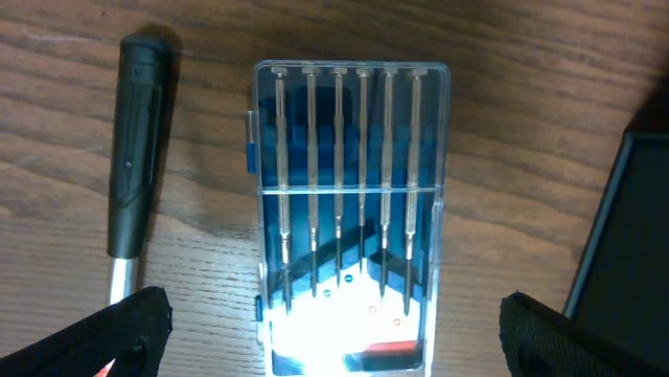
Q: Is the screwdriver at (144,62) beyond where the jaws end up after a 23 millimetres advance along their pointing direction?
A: yes
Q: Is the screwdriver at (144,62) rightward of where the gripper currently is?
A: no
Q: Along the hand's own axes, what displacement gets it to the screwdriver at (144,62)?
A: 67 millimetres left; 60 millimetres up; 55 millimetres forward
